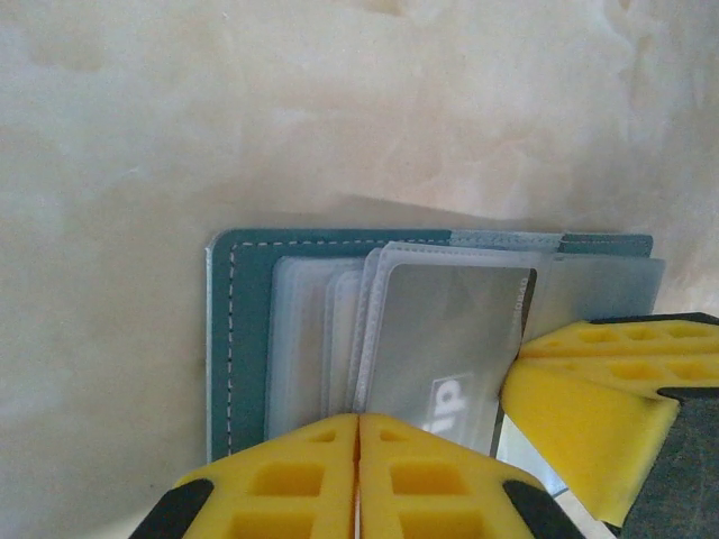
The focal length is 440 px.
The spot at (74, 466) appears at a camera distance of 7.6 cm.
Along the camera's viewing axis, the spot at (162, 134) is 7.1 cm out.
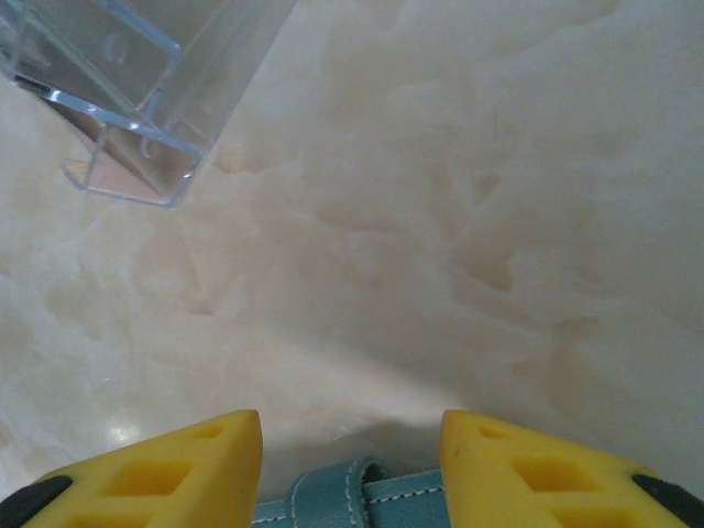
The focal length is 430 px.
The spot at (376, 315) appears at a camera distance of 10.8 cm.
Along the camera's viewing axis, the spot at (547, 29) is 8.5 cm out.
